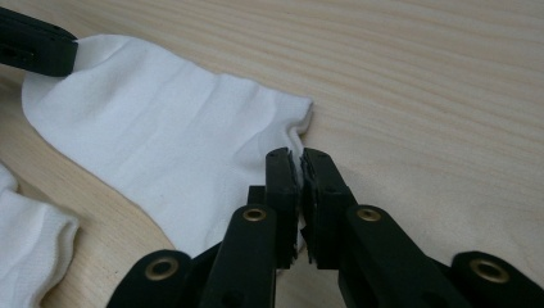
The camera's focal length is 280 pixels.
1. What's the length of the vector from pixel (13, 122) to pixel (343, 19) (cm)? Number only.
20.9
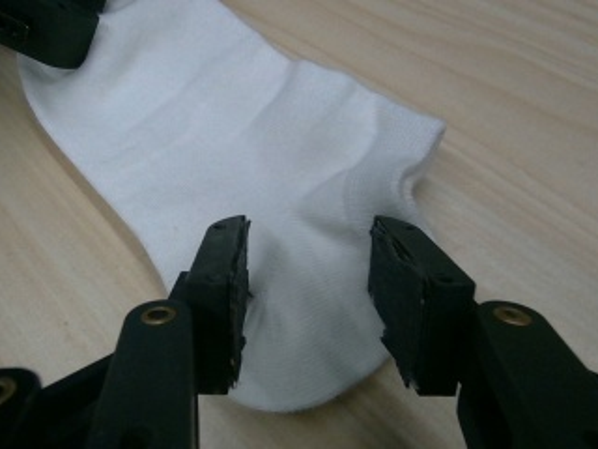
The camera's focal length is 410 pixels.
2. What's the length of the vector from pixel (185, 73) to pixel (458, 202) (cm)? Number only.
10.3
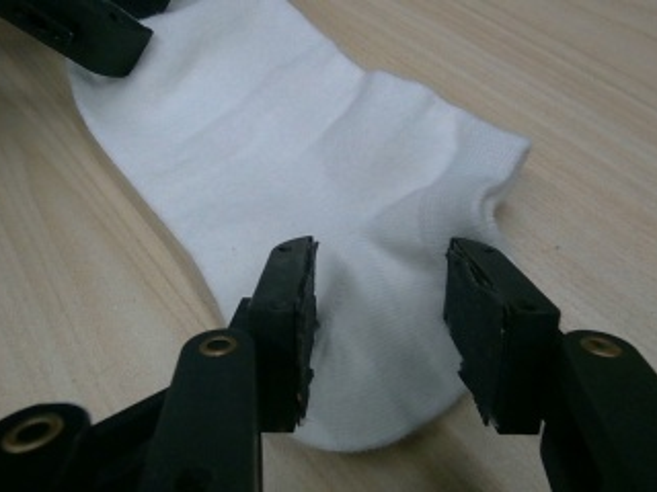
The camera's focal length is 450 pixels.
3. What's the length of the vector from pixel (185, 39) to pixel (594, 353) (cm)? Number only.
15.9
